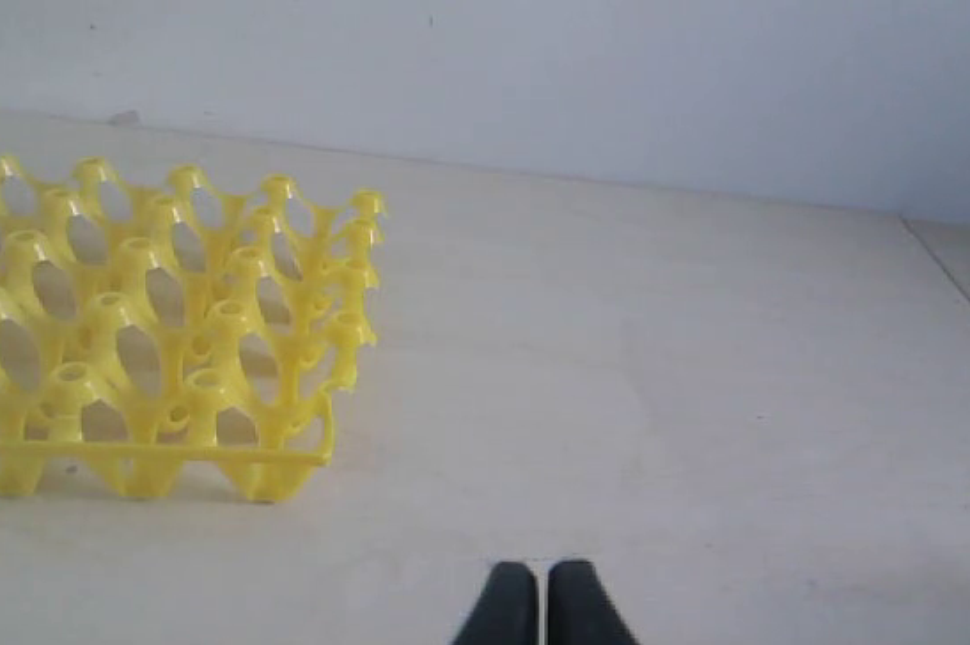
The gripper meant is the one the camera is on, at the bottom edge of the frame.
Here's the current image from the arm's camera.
Prompt: If the end effector travels 30 inches straight along where it's pointed, does it stop short of the yellow tray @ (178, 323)?
Response: no

Prompt: For the yellow tray, what's the left/right correction for the gripper?
Response: left by 7.2 inches

